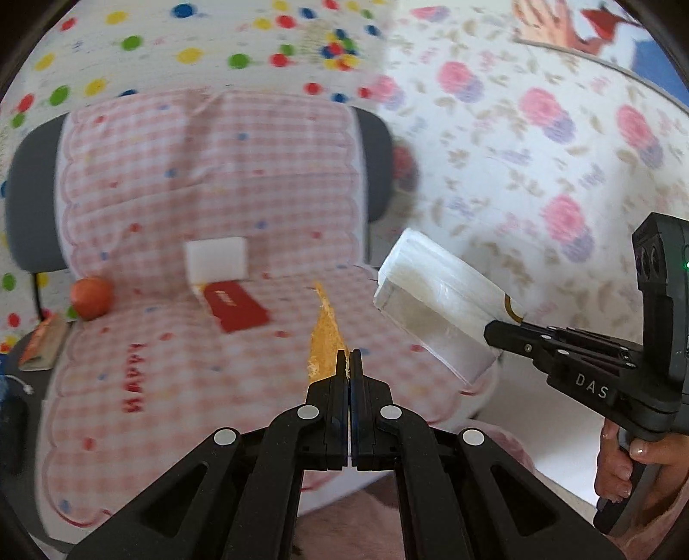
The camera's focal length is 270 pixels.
Of the two, the pink checked cushion at <215, 207> and the wrapper at <439, 302>, the one nearest the camera is the wrapper.
The red card at <237, 308> lies at roughly 34.0 cm from the camera.
The camera is separated from the white block at <218, 261> by 39.4 cm.
Between the point at <455, 395> and the point at <498, 398>, the greater distance from the camera belongs to the point at <498, 398>.
